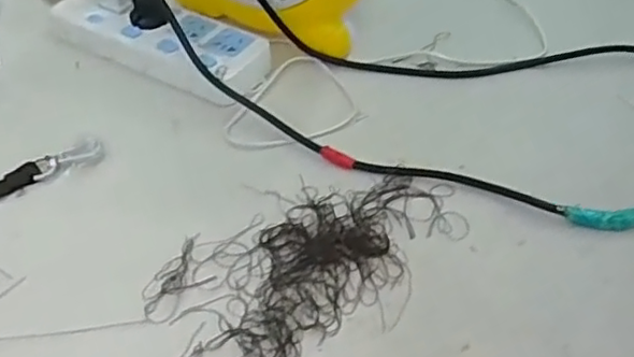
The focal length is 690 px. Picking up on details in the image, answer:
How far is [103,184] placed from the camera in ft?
1.714

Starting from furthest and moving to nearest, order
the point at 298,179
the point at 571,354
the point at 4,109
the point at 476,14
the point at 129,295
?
the point at 476,14, the point at 4,109, the point at 298,179, the point at 129,295, the point at 571,354

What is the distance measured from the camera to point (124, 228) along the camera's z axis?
49.4 cm

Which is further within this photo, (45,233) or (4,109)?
(4,109)

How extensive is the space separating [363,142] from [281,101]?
84 millimetres

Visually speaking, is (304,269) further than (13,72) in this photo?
No

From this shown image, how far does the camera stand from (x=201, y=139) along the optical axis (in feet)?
1.794

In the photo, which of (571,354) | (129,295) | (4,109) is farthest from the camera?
(4,109)

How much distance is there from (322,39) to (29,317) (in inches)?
12.64

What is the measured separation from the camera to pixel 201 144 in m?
0.542

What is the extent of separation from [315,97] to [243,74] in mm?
63

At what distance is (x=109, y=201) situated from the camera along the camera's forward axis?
1.677ft

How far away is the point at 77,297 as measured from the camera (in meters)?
0.453

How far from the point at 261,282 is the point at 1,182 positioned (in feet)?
0.713

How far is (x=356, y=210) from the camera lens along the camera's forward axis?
1.600 ft

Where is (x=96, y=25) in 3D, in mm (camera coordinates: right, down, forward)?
(-196, -136, 621)

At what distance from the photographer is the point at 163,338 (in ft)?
1.407

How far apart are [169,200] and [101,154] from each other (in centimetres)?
7.2

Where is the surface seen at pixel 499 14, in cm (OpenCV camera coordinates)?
(17.5, -15.8, 64.9)

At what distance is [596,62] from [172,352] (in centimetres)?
41.2

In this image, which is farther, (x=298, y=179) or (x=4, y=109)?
(x=4, y=109)

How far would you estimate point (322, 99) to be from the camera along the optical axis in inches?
22.85

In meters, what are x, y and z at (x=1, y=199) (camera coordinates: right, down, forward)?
(-0.226, 0.015, 0.511)
